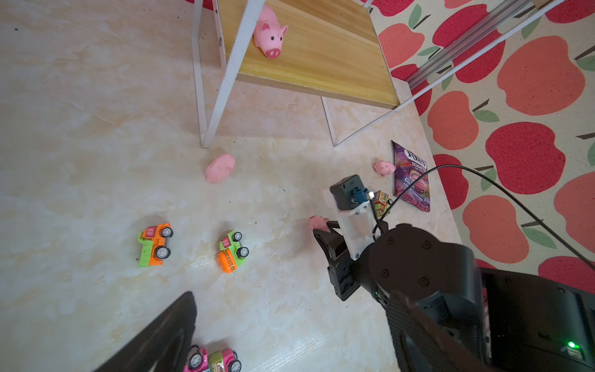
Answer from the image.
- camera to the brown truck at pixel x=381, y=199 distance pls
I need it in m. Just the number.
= 0.473
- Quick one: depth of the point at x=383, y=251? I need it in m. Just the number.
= 0.181
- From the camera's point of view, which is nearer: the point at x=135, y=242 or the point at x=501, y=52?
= point at x=135, y=242
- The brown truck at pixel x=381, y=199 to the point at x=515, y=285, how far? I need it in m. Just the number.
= 0.304
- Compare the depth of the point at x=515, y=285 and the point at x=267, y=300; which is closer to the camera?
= point at x=515, y=285
